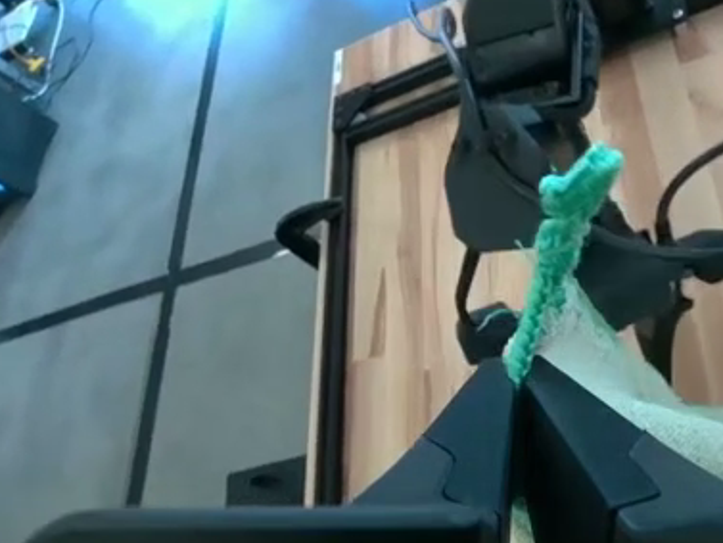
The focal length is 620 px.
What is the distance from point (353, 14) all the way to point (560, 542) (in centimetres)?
258.4

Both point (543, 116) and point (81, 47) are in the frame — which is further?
point (81, 47)

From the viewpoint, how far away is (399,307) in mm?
675

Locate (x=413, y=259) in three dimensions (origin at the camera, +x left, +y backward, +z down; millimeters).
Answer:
(-60, -692, -13)

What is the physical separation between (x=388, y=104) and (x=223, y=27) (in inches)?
95.35

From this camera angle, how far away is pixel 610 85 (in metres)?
0.635

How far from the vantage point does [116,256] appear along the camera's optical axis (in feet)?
8.629

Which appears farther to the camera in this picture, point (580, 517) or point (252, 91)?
point (252, 91)

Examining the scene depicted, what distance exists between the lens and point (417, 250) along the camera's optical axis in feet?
2.276

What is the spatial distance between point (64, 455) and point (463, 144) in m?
2.323

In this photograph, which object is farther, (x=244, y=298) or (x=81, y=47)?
(x=81, y=47)

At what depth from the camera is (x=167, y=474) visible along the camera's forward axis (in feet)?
6.419

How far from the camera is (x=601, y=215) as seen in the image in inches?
14.12

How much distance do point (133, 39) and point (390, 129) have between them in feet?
10.097

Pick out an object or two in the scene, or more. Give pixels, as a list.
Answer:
- towel (706, 442)

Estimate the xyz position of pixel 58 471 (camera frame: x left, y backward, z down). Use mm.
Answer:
(1012, -2258, 678)

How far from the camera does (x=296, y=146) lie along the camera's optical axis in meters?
2.284

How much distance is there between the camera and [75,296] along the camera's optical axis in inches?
105.28
